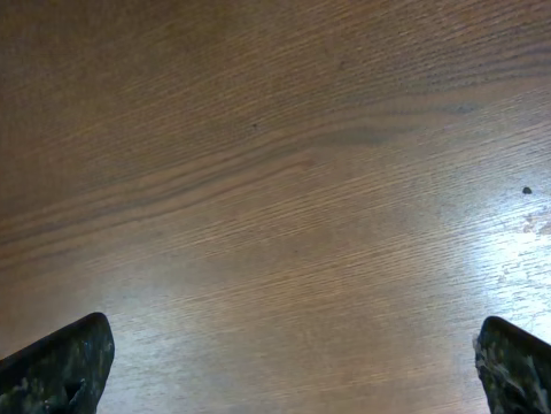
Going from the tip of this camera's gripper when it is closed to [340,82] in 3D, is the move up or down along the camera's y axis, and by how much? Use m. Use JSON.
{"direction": "up", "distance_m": 0.106}

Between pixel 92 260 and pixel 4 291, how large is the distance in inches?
3.50

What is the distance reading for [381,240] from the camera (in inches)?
9.56

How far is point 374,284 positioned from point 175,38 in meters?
0.201

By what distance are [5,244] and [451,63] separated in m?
0.331

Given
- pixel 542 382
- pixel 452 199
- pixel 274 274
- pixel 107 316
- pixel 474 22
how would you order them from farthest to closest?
1. pixel 107 316
2. pixel 274 274
3. pixel 452 199
4. pixel 474 22
5. pixel 542 382

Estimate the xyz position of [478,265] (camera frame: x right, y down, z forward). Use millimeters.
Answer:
(134, 38, 239)

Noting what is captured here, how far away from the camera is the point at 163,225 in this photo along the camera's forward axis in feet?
0.861

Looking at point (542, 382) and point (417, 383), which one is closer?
point (542, 382)

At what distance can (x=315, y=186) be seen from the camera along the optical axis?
23.6cm

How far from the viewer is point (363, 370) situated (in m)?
0.285

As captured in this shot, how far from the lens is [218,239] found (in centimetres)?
26.0

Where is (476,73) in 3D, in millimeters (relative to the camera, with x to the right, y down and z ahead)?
(111, -74, 198)

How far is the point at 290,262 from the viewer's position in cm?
25.9

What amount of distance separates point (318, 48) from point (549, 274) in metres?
0.206

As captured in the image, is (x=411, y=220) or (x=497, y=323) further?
(x=411, y=220)

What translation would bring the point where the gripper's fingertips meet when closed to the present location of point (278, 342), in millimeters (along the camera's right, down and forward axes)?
(-2, 69, 191)

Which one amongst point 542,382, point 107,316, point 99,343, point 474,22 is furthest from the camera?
point 107,316

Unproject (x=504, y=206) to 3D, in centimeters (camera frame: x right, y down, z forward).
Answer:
(14.2, 0.0, 22.2)

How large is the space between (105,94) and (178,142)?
0.172 feet

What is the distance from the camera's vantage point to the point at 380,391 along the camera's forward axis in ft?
0.952

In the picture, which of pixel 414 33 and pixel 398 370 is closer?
pixel 414 33

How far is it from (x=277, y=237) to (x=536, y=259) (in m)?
0.170

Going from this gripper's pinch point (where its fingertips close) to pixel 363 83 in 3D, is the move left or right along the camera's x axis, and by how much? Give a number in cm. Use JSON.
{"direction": "right", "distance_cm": 4.6}

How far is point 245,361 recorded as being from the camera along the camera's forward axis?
11.73 inches

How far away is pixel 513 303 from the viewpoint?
0.245 meters

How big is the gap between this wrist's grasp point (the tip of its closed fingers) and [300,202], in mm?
152
